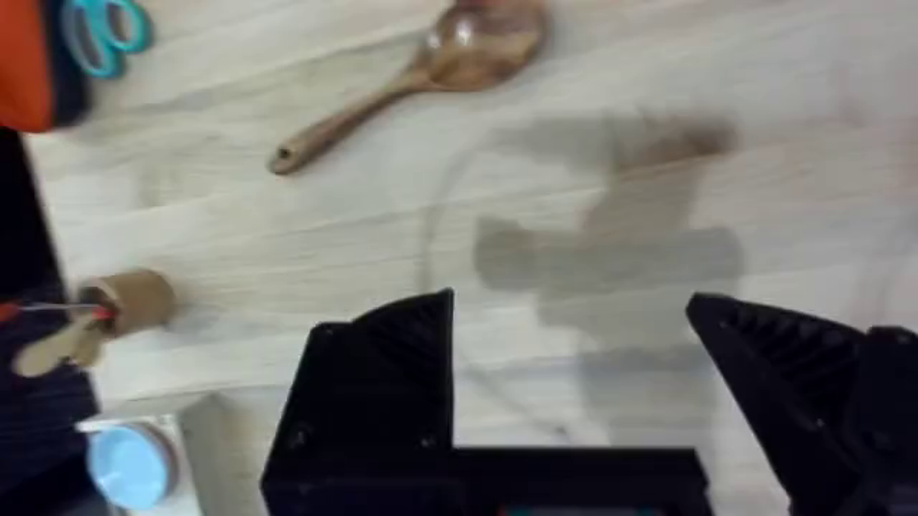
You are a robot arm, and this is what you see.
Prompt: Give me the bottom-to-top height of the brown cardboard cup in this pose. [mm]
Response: Its top is 55 mm up.

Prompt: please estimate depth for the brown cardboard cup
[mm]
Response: 479 mm or so.

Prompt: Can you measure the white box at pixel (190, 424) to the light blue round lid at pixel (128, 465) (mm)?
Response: It's about 60 mm.

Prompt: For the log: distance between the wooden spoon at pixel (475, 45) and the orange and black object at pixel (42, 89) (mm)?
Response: My estimate is 392 mm.

